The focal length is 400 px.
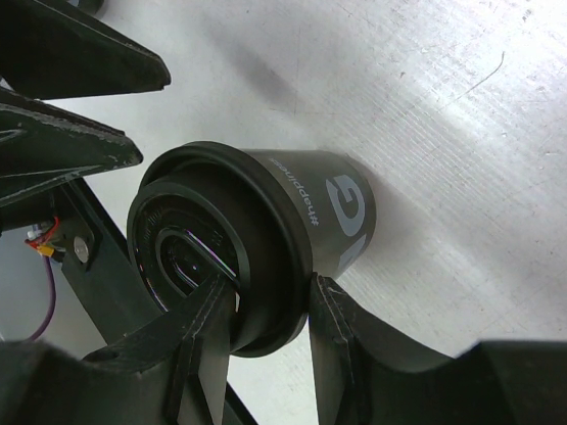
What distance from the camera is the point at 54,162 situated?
140 mm

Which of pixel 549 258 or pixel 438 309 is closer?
pixel 549 258

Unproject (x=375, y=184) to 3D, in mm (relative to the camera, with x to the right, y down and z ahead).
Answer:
(49, -15, 216)

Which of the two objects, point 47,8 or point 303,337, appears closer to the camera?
point 47,8

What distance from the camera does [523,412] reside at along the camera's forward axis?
0.03 meters

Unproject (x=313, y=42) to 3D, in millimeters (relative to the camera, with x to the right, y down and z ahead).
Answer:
(16, -93, 220)

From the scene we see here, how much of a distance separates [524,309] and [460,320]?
0.099 ft

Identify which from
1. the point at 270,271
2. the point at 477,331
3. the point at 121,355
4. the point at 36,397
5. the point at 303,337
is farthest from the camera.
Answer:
the point at 303,337

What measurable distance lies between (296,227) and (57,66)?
119mm

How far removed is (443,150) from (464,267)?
5.7 cm

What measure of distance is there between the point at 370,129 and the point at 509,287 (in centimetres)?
10.1

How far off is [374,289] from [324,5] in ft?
0.51

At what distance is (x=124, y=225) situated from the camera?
1.258ft

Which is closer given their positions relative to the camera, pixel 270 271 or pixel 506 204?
pixel 270 271

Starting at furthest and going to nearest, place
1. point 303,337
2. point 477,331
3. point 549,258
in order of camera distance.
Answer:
1. point 303,337
2. point 477,331
3. point 549,258

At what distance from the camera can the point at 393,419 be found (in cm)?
5.1

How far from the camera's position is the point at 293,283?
5.39 inches

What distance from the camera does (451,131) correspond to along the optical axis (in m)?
0.19

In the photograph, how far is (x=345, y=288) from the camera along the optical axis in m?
0.24

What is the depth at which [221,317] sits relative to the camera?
4.67 inches

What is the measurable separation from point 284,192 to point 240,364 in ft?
0.73

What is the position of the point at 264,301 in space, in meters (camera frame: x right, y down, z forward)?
(-0.007, 0.030, 0.134)

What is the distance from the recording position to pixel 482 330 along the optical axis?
0.648 ft
